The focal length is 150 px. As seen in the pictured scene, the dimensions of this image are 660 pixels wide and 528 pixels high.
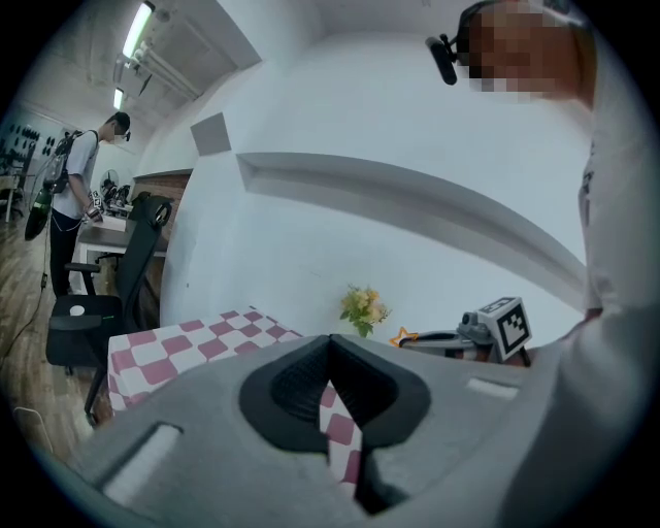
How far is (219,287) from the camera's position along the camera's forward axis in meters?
0.819

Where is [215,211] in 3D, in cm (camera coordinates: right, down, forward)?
(-59.8, -26.1, 67.5)

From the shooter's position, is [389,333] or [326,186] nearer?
[389,333]

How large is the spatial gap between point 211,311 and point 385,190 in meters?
1.173

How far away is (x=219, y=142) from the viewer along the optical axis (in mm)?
607

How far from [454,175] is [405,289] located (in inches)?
17.03

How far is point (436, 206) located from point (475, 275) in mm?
319

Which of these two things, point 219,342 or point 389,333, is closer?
point 219,342

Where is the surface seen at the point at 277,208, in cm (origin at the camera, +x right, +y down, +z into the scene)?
(-26.4, -26.8, 73.3)

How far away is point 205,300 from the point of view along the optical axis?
0.763 m

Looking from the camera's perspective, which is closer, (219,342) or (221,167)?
(219,342)

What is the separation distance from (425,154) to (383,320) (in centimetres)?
62.1

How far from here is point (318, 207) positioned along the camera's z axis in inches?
26.52

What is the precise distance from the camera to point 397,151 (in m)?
0.433

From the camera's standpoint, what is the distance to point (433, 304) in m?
0.525

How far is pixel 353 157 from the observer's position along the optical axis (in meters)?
0.473

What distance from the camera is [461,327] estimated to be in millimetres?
203

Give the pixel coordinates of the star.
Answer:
[400,335]
